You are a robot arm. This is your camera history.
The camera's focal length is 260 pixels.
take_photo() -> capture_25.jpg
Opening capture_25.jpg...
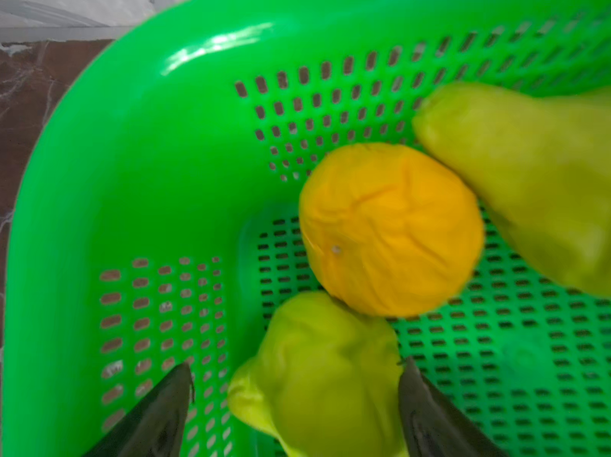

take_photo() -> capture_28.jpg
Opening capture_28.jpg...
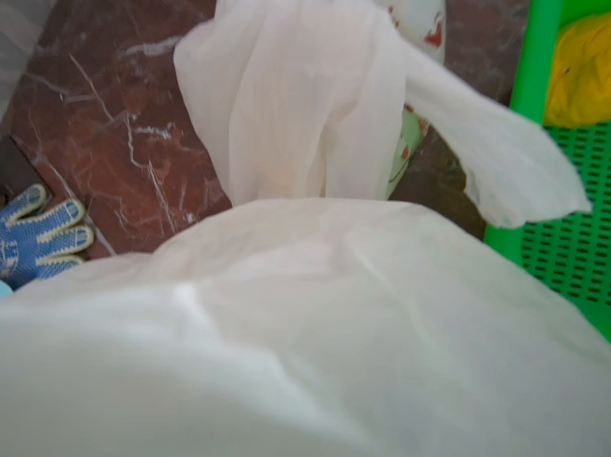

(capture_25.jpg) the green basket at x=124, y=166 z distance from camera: 8 centimeters
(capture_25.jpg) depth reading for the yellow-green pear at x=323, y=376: 9 centimeters
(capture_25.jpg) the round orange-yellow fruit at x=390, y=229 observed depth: 9 centimeters
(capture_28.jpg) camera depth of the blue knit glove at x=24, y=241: 31 centimeters
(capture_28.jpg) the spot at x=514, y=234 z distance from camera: 14 centimeters
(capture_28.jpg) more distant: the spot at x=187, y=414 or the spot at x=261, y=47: the spot at x=261, y=47
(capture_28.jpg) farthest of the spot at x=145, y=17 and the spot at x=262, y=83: the spot at x=145, y=17
